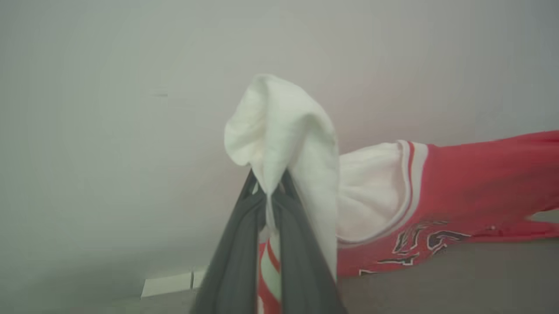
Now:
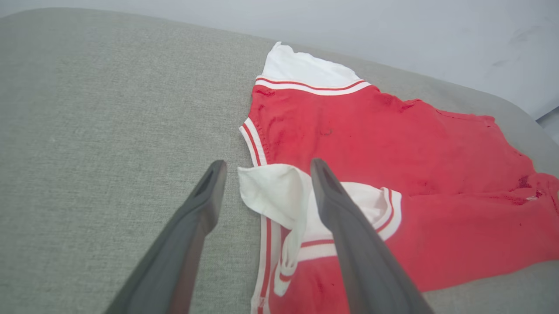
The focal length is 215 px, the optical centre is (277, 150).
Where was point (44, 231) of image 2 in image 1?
out of view
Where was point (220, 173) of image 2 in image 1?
moved
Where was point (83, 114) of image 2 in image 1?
out of view
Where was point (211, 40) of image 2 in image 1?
out of view
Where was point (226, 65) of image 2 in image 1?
out of view
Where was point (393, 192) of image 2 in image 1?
moved
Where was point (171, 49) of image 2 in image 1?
out of view
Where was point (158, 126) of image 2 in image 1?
out of view
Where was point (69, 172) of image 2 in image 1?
out of view
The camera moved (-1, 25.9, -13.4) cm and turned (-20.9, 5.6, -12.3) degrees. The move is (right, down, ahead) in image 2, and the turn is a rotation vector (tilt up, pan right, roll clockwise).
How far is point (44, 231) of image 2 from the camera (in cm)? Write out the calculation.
Same point in image 1: out of view, so can't triangulate
Depth ~ 13.6 cm
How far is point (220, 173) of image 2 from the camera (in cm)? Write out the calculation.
Same point in image 1: it moved, so can't triangulate
Depth ~ 9.4 cm
